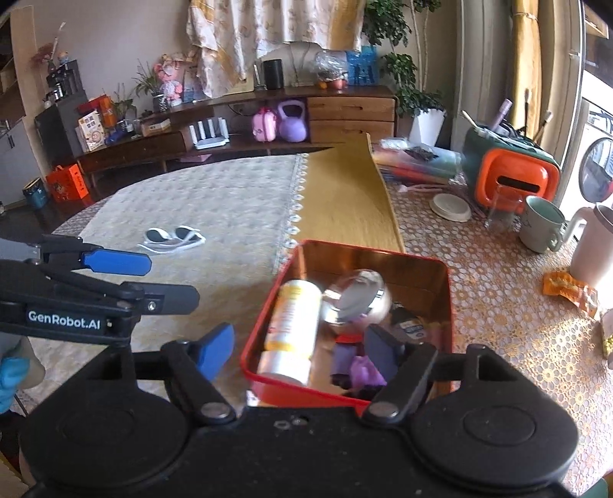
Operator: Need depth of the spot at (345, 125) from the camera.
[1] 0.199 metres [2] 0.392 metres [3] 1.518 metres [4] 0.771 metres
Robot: 3
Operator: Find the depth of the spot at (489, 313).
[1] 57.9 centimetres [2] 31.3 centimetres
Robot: 2
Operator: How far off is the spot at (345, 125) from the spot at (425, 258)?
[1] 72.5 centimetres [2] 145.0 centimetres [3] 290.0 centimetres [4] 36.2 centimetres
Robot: 2
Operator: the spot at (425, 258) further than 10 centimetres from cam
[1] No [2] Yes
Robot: 2
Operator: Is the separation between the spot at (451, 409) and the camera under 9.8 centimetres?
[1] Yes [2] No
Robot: 1
